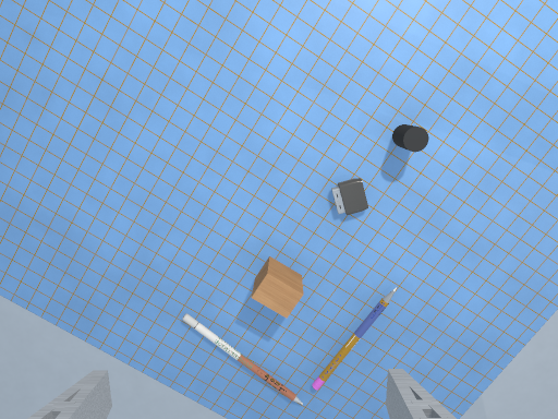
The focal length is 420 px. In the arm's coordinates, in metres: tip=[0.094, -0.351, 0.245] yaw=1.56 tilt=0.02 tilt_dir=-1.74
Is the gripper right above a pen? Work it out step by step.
Pen: pixel (352, 340)
Spot straight below the gripper: (275, 197)
Error right in the image ≈ 0.071 m
Error up in the image ≈ -0.136 m
Image right, in the arm's axes = (cos(yaw), sin(yaw)) = (cos(1.56), sin(1.56)) = (0.011, 1.000)
Image up, in the arm's axes = (-sin(yaw), cos(yaw)) = (-1.000, 0.011)
Move = error right × image right + error up × image up = 0.071 × (0.011, 1.000) + (-0.136) × (-1.000, 0.011) = (0.137, 0.070) m
Goal = tip + move = (0.094, -0.351) + (0.137, 0.070) = (0.231, -0.281) m
Length of the move = √(0.137² + 0.070²) = 0.154 m
Lined up (within 0.02 m)? 0.154 ≥ 0.02, so no
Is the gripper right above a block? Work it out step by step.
Block: pixel (278, 287)
Spot straight below the gripper: (275, 197)
Error right in the image ≈ 0.004 m
Error up in the image ≈ -0.067 m
Image right, in the arm's axes = (cos(yaw), sin(yaw)) = (cos(1.56), sin(1.56)) = (0.011, 1.000)
Image up, in the arm's axes = (-sin(yaw), cos(yaw)) = (-1.000, 0.011)
Move = error right × image right + error up × image up = 0.004 × (0.011, 1.000) + (-0.067) × (-1.000, 0.011) = (0.067, 0.003) m
Goal = tip + move = (0.094, -0.351) + (0.067, 0.003) = (0.161, -0.348) m
Length of the move = √(0.067² + 0.003²) = 0.067 m
Lined up (within 0.02 m)? 0.067 ≥ 0.02, so no
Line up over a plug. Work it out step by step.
Plug: pixel (350, 196)
Spot straight below the gripper: (275, 197)
Error right in the image ≈ 0.064 m
Error up in the image ≈ 0.003 m
Image right, in the arm's axes = (cos(yaw), sin(yaw)) = (cos(1.56), sin(1.56)) = (0.011, 1.000)
Image up, in the arm's axes = (-sin(yaw), cos(yaw)) = (-1.000, 0.011)
Move = error right × image right + error up × image up = 0.064 × (0.011, 1.000) + 0.003 × (-1.000, 0.011) = (-0.002, 0.064) m
Goal = tip + move = (0.094, -0.351) + (-0.002, 0.064) = (0.092, -0.287) m
Length of the move = √((-0.002)² + 0.064²) = 0.064 m
Already lined up (within 0.02 m)? 0.064 ≥ 0.02, so no
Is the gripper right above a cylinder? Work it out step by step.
Cylinder: pixel (410, 138)
Spot straight below the gripper: (275, 197)
Error right in the image ≈ 0.103 m
Error up in the image ≈ 0.053 m
Image right, in the arm's axes = (cos(yaw), sin(yaw)) = (cos(1.56), sin(1.56)) = (0.011, 1.000)
Image up, in the arm's axes = (-sin(yaw), cos(yaw)) = (-1.000, 0.011)
Move = error right × image right + error up × image up = 0.103 × (0.011, 1.000) + 0.053 × (-1.000, 0.011) = (-0.052, 0.104) m
Goal = tip + move = (0.094, -0.351) + (-0.052, 0.104) = (0.042, -0.247) m
Length of the move = √((-0.052)² + 0.104²) = 0.116 m
Lined up (within 0.02 m)? 0.116 ≥ 0.02, so no
